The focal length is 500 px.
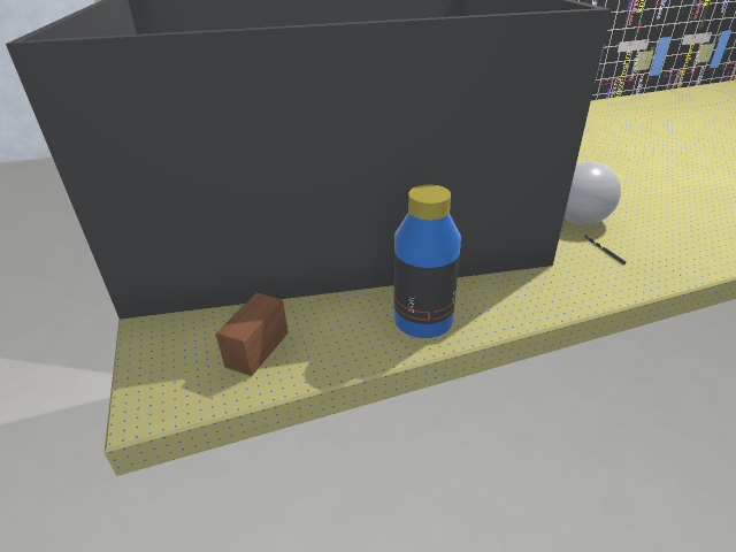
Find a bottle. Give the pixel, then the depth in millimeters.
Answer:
[426,263], 359 millimeters

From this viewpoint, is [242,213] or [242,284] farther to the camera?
[242,284]

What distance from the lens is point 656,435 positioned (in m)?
1.072

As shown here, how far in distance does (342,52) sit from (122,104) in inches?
5.98

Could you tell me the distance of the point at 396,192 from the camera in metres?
0.406

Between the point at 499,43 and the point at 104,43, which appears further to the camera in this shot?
the point at 499,43

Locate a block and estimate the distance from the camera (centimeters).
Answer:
[252, 334], 35.9 centimeters

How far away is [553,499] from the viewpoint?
959 mm

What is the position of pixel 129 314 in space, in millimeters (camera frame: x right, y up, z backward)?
(-206, -33, -429)

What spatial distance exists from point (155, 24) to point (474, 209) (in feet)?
1.391

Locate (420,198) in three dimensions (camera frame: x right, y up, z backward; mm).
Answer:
(37, 54, -348)

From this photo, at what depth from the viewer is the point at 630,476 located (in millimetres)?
994

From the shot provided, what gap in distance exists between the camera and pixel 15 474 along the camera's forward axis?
1.035 metres

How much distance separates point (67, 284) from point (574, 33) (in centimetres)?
167.0

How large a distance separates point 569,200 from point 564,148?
114 millimetres

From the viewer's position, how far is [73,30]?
388 millimetres

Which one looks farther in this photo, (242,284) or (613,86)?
(613,86)

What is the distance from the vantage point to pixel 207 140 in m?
0.356

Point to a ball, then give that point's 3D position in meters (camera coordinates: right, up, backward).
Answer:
[592,193], at (0.225, 0.082, -0.497)

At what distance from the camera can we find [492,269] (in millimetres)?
469
